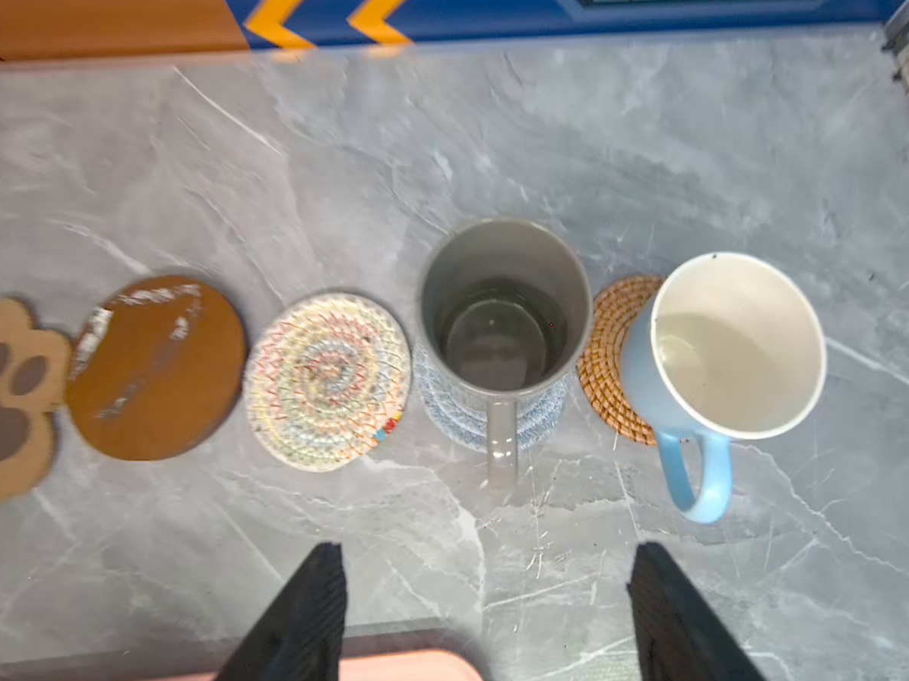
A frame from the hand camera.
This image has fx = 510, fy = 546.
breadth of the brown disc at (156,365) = 11 centimetres
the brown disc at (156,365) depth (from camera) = 32 centimetres
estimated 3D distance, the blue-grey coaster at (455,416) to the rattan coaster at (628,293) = 14 centimetres
